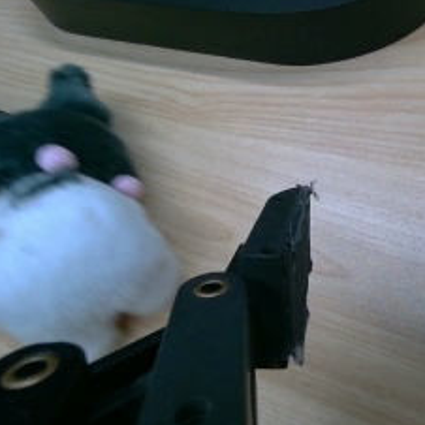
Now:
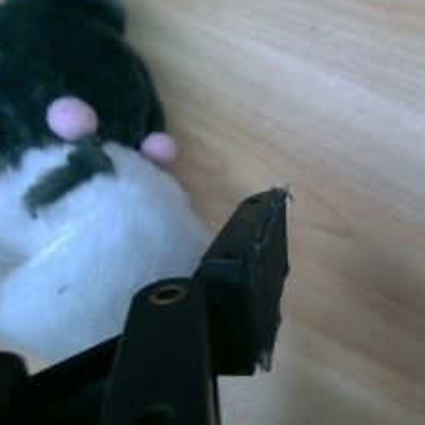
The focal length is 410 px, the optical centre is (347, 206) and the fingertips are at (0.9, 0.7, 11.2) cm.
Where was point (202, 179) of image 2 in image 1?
[209, 245]
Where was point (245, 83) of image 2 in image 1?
[245, 168]
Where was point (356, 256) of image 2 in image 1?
[349, 294]
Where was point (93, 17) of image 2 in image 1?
[85, 114]
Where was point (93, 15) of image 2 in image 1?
[85, 113]
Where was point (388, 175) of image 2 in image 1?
[371, 220]
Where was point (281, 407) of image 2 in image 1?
out of view
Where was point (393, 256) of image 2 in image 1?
[384, 289]
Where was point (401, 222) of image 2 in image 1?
[388, 258]
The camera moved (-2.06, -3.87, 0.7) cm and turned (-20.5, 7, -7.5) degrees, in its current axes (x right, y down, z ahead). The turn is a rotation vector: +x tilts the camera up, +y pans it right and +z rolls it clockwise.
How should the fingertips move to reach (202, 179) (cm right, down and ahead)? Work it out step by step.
Match in image 1: (209, 245)
Lens distortion: small
With the camera's turn undone = (209, 245) rotated by (20.5, -7, 7.5) degrees = (149, 70)
Disparity in y = 70 - 179 = -109 px
Pixels from centre = 70 - 206 = -136 px
Depth = (focal length * move down - pixels from centre * move ahead) / disparity = (410 * (-3.87) - (-136) * 0.7) / (-109) = (-1586.7 - (-95.2)) / (-109) = -1491.5 / (-109) = 13.7 cm
Right of the camera = (x - centre x) * depth / focal length = (202 - 347) * 13.7 / 410 = -4.8 cm
Down from the camera = (y - centre y) * depth / focal length = (179 - 206) * 13.7 / 410 = -0.9 cm
Offset = (right, down, depth) - fingertips = (-4.8, -0.9, 13.7) - (0.9, 0.7, 11.2) = (-5.7, -1.6, 2.5) cm
Would closing now pinch that exact spot? no
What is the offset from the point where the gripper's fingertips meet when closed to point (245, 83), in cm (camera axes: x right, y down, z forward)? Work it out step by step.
Match in image 1: (245, 168)
Lens distortion: small
With the camera's turn undone = (245, 168) rotated by (20.5, -7, 7.5) degrees = (192, -17)
Disparity in y = -17 - 83 = -100 px
Pixels from centre = -17 - 206 = -223 px
Depth = (focal length * move down - pixels from centre * move ahead) / disparity = (410 * (-3.87) - (-223) * 0.7) / (-100) = (-1586.7 - (-156.1)) / (-100) = -1430.6 / (-100) = 14.3 cm
Right of the camera = (x - centre x) * depth / focal length = (245 - 347) * 14.3 / 410 = -3.6 cm
Down from the camera = (y - centre y) * depth / focal length = (83 - 206) * 14.3 / 410 = -4.3 cm
Offset = (right, down, depth) - fingertips = (-3.6, -4.3, 14.3) - (0.9, 0.7, 11.2) = (-4.5, -5.0, 3.1) cm
Would closing now pinch that exact spot? no
